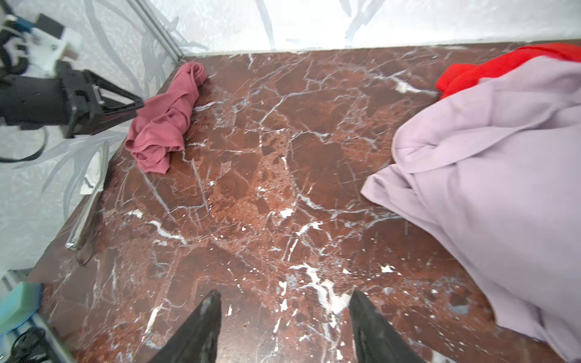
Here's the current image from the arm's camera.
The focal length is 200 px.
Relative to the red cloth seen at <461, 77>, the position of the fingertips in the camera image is lower.
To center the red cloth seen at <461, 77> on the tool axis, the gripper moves 26.4 centimeters to the right and 8.2 centimeters up.
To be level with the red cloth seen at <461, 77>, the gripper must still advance 26.8 centimeters.
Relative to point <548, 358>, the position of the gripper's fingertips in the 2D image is higher.
